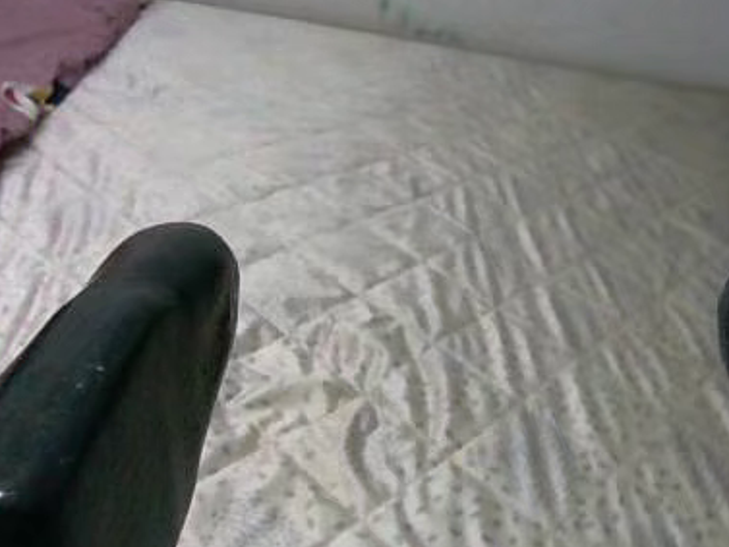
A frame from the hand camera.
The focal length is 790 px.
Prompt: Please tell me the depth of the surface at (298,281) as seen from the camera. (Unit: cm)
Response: About 77.8 centimeters.

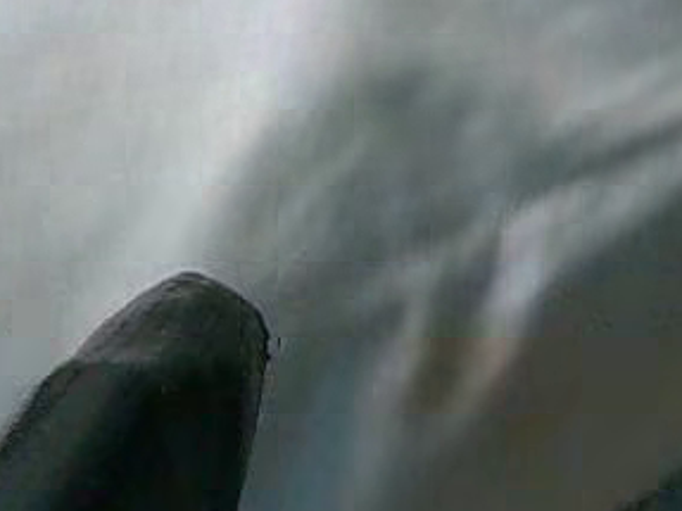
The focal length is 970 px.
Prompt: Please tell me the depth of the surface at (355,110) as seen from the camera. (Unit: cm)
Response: About 15.4 centimeters.

